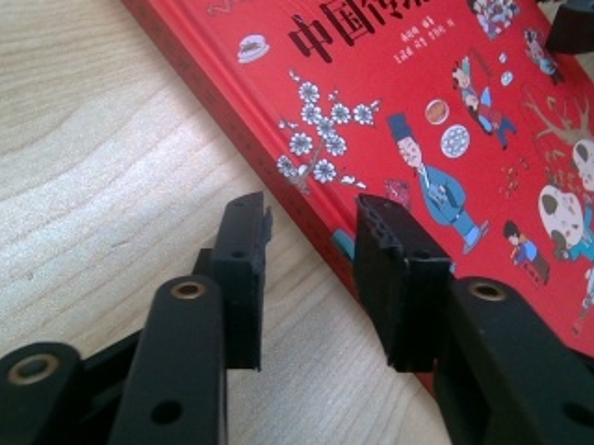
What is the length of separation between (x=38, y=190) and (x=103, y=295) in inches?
1.15

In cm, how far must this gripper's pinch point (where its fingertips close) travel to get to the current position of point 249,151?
3.2

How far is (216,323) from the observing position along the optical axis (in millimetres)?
62

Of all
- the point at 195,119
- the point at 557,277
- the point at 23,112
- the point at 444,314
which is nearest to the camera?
the point at 444,314

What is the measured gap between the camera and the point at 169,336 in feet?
0.194

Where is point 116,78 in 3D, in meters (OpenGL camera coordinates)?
(-0.049, 0.039, -0.106)

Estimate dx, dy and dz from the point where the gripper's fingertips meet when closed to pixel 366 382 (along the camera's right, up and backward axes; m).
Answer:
(0.018, -0.039, -0.003)

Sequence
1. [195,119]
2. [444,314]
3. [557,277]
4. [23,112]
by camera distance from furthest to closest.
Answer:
[557,277] > [195,119] > [23,112] > [444,314]

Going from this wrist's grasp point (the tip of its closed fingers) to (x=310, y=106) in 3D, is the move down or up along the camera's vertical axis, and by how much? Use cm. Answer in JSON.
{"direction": "up", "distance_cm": 3.8}

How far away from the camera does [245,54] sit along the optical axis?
114mm

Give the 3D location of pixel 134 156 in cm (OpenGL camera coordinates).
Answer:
(-4.3, 1.7, -10.3)

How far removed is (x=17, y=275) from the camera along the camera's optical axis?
0.276 feet

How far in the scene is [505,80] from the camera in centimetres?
16.9

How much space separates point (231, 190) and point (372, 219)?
44mm

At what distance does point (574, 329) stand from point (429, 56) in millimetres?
106

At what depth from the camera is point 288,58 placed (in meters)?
0.121

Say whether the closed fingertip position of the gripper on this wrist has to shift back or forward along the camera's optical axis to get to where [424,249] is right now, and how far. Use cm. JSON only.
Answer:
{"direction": "back", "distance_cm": 4.1}

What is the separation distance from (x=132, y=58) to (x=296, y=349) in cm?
9.3

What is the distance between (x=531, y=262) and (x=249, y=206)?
0.349 ft

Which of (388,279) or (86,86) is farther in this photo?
(86,86)

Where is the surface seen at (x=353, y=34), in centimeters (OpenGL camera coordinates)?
(1.7, 5.8, -12.6)

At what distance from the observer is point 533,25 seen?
0.629ft

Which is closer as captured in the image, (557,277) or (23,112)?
(23,112)

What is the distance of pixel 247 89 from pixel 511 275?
0.099 m

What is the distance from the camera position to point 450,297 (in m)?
0.070

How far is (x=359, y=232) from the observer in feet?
0.308
